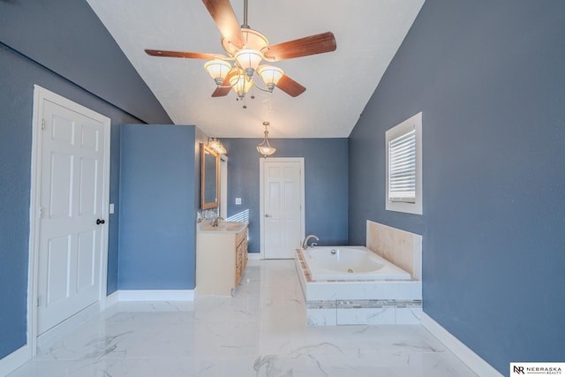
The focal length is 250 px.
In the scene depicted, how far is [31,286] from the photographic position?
188 cm

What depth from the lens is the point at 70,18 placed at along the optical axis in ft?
7.22

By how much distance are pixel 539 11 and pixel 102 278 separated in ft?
13.1

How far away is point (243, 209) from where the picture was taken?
4.74 meters

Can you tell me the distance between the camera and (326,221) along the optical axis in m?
4.75

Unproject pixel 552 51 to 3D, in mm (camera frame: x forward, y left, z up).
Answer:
(1261, -1344, 682)

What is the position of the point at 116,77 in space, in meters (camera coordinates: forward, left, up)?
(2.77, 1.81, 1.22)

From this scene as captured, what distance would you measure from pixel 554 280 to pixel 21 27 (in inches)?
142

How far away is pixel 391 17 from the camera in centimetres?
241

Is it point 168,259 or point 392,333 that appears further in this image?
point 168,259

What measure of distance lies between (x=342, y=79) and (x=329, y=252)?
225 centimetres

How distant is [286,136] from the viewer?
471cm

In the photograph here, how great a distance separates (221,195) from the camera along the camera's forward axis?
4645 millimetres

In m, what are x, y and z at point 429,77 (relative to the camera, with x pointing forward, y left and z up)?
(2.24, -1.30, 0.99)

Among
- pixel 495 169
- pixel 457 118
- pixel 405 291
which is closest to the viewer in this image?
pixel 495 169

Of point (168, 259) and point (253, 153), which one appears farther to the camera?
point (253, 153)

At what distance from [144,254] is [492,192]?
330 cm

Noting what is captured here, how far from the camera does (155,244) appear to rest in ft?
9.64

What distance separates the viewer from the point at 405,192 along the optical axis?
2645mm

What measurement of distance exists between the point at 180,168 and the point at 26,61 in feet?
4.81

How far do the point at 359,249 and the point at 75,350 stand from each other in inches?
121

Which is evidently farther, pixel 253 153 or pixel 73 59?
pixel 253 153

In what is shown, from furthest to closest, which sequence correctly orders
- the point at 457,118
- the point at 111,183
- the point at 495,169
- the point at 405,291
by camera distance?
the point at 111,183, the point at 405,291, the point at 457,118, the point at 495,169
